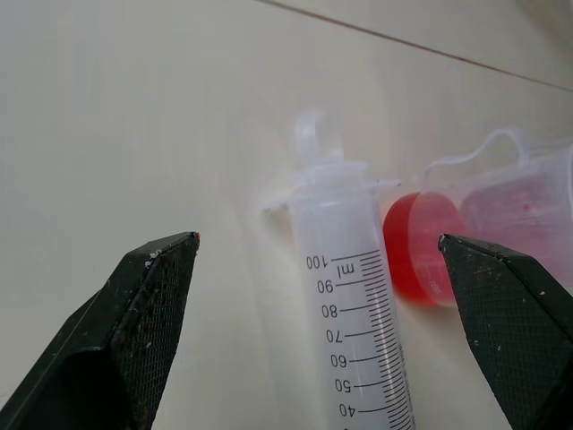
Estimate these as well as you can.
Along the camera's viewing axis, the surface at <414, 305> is 21 cm out.
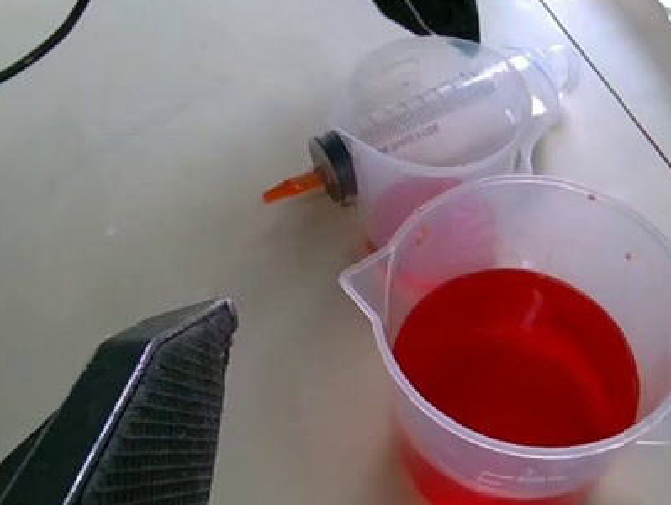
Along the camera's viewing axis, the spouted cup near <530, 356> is 25 cm out.
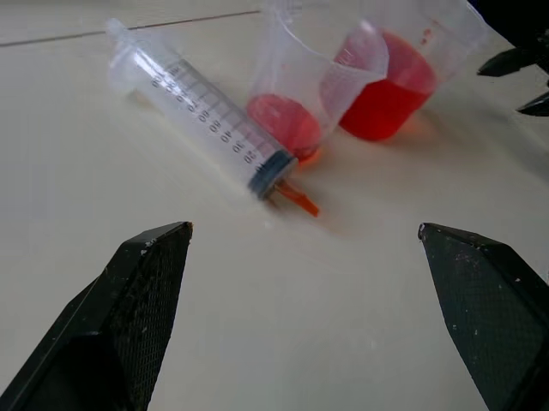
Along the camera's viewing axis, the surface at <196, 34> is 30 cm out.
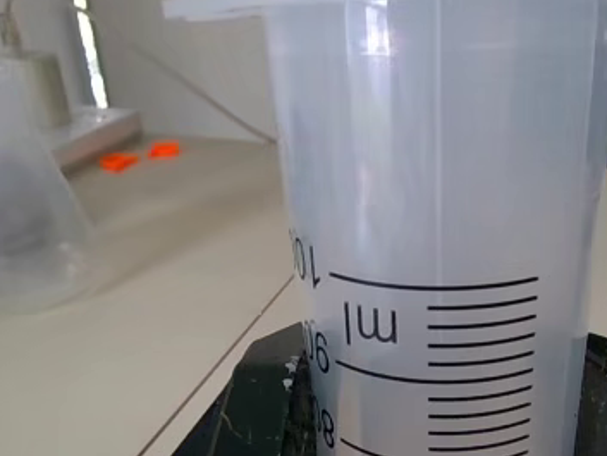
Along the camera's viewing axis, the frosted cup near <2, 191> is 39 cm out.
